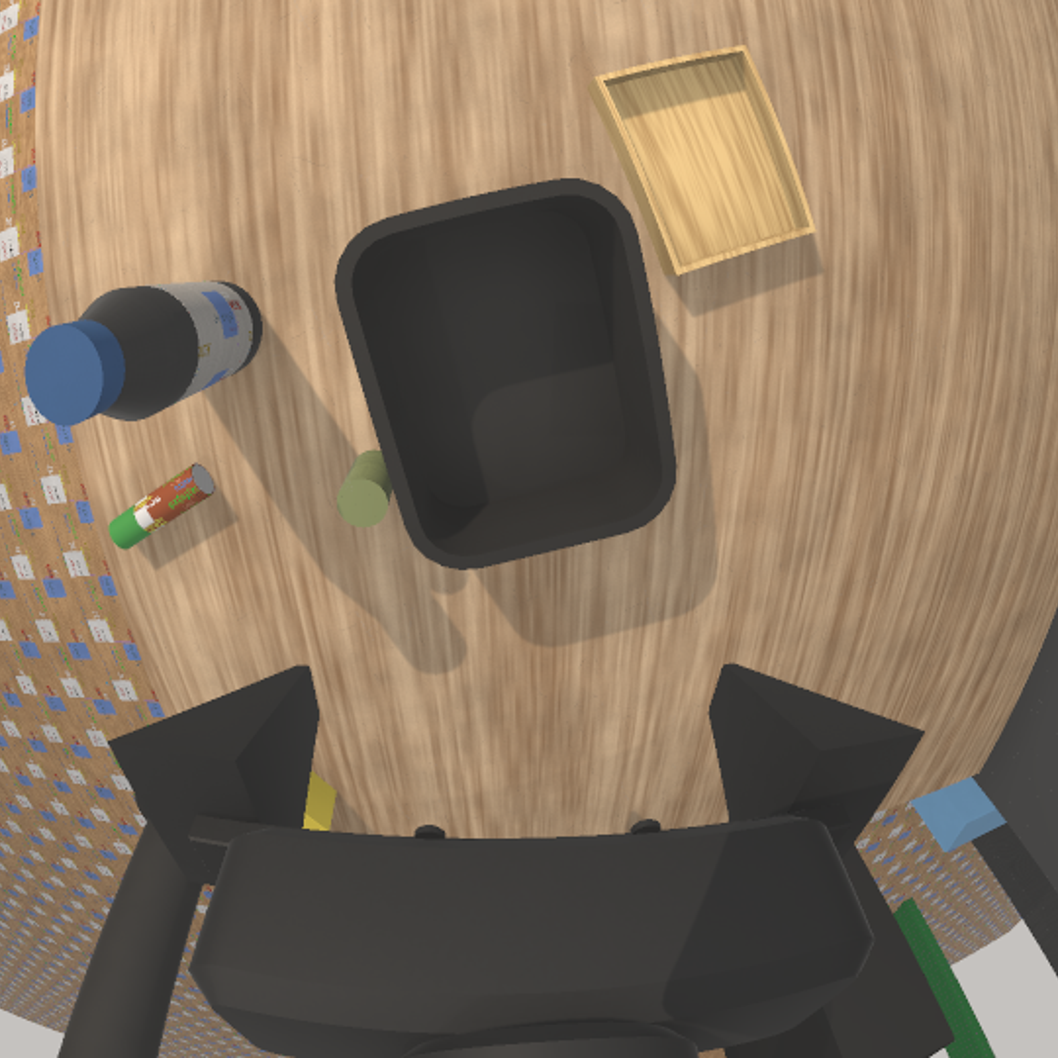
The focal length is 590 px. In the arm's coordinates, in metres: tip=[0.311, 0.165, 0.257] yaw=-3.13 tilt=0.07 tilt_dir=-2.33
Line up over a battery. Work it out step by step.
Battery: at (161, 506)
Where the gripper would land: (483, 469)
Offset right in the image ≈ -0.161 m
Offset up in the image ≈ -0.010 m
Image right, in the arm's axes = (cos(yaw), sin(yaw)) = (cos(-3.13), sin(-3.13)) = (-1.000, -0.012)
Image up, in the arm's axes = (-sin(yaw), cos(yaw)) = (0.012, -1.000)
Move = offset right × image right + offset up × image up = -0.161 × (-1.000, -0.012) + (-0.010) × (0.012, -1.000) = (0.161, 0.012) m
New position = tip + move = (0.311, 0.165) + (0.161, 0.012) = (0.472, 0.177) m
Length of the move = √(0.161² + 0.012²) = 0.161 m
Lined up before the move (within 0.02 m)? 0.161 ≥ 0.02, so no
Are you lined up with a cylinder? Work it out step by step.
Cylinder: at (365, 490)
Where the gripper would land: (483, 469)
Offset right in the image ≈ -0.051 m
Offset up in the image ≈ 0.005 m (as if seen from straight overhead; perspective puts the point's pixel below the landing spot)
Image right, in the arm's axes = (cos(yaw), sin(yaw)) = (cos(-3.13), sin(-3.13)) = (-1.000, -0.012)
Image up, in the arm's axes = (-sin(yaw), cos(yaw)) = (0.012, -1.000)
Move = offset right × image right + offset up × image up = -0.051 × (-1.000, -0.012) + 0.005 × (0.012, -1.000) = (0.051, -0.004) m
New position = tip + move = (0.311, 0.165) + (0.051, -0.004) = (0.362, 0.161) m
Length of the move = √(0.051² + (-0.004)²) = 0.051 m
Lined up (within 0.02 m)? 0.051 ≥ 0.02, so no
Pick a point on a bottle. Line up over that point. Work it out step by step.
Bottle: at (142, 351)
Where the gripper would land: (483, 469)
Offset right in the image ≈ -0.110 m
Offset up in the image ≈ 0.075 m
Image right, in the arm's axes = (cos(yaw), sin(yaw)) = (cos(-3.13), sin(-3.13)) = (-1.000, -0.012)
Image up, in the arm's axes = (-sin(yaw), cos(yaw)) = (0.012, -1.000)
Move = offset right × image right + offset up × image up = -0.110 × (-1.000, -0.012) + 0.075 × (0.012, -1.000) = (0.111, -0.074) m
New position = tip + move = (0.311, 0.165) + (0.111, -0.074) = (0.422, 0.091) m
Length of the move = √(0.111² + (-0.074)²) = 0.133 m
Lined up before the move (within 0.02 m)? 0.133 ≥ 0.02, so no
